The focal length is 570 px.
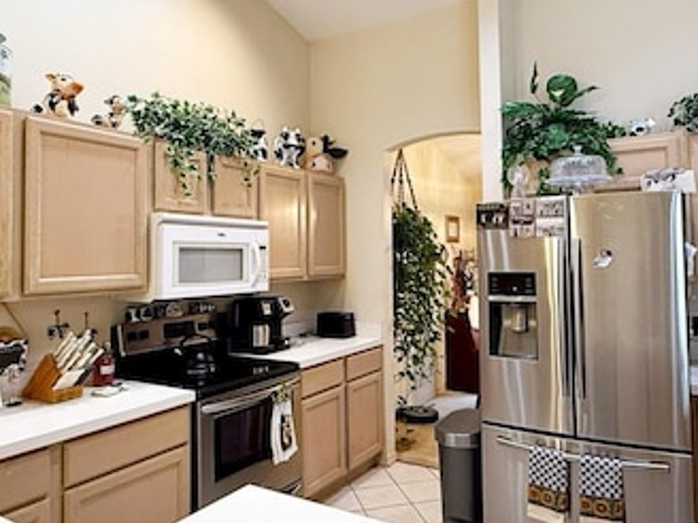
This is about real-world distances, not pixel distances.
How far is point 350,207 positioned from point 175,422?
2.15 meters

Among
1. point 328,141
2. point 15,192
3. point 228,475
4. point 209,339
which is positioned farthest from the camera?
point 328,141

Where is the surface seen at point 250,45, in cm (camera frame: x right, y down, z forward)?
(-67, -148, 384)

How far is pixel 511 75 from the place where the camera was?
3458 mm

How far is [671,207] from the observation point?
2.33 meters

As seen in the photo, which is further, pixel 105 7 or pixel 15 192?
pixel 105 7

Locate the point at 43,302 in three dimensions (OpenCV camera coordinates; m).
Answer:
(-1.40, 0.18, 2.68)

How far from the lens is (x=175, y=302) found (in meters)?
3.29

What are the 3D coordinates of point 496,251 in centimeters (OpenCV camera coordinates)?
(72, -5, 272)

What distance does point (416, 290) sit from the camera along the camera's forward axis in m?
4.43

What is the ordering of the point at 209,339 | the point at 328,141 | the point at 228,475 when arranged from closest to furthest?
1. the point at 228,475
2. the point at 209,339
3. the point at 328,141

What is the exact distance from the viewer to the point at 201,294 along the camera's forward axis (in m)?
2.97

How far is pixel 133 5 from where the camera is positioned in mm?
3107

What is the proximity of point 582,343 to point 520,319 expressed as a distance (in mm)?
306

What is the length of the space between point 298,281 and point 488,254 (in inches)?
67.5

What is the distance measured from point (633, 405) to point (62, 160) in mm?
2647

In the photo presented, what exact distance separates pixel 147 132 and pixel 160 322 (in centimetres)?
103

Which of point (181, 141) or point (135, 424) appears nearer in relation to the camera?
point (135, 424)

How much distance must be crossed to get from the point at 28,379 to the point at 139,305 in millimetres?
645

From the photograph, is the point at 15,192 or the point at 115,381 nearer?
the point at 15,192

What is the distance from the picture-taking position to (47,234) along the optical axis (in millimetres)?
2374

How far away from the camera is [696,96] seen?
283cm

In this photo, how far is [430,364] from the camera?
5188mm
